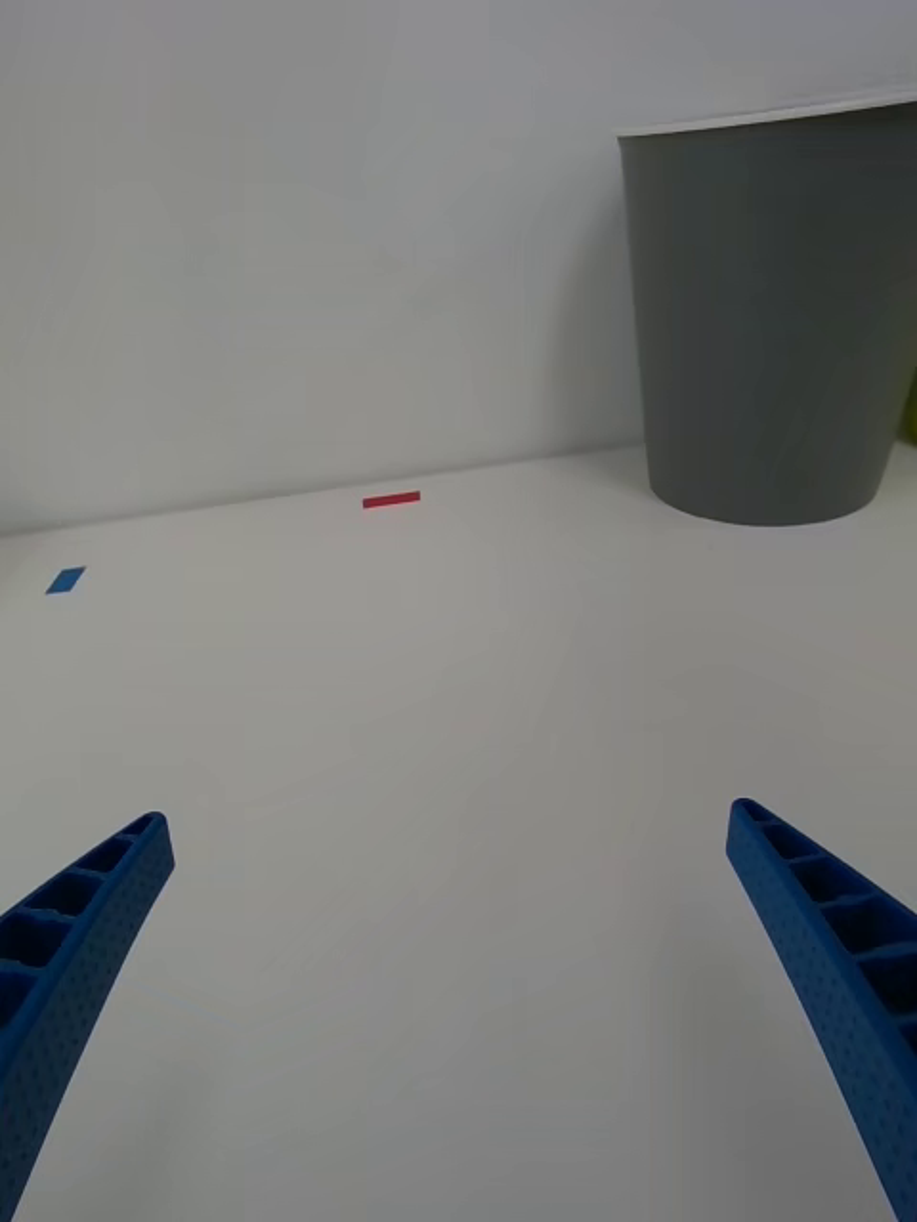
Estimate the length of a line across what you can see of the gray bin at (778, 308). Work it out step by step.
Physical size ≈ 22.8 cm
Opposite edges: (768, 123), (802, 521)
Size in pixels = √((802 - 768)² + (521 - 123)²) = 399 px
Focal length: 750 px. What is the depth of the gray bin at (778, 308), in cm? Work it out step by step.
Distance from the camera = focal length × physical size / size in pixels = 750 × 22.8 / 399 = 42.9 cm
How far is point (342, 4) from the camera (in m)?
0.461
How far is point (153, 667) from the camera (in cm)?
43.4
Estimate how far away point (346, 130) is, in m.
0.496
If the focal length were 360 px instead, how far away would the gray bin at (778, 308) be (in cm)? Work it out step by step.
Distance from the camera = focal length × physical size / size in pixels = 360 × 22.8 / 399 = 20.6 cm
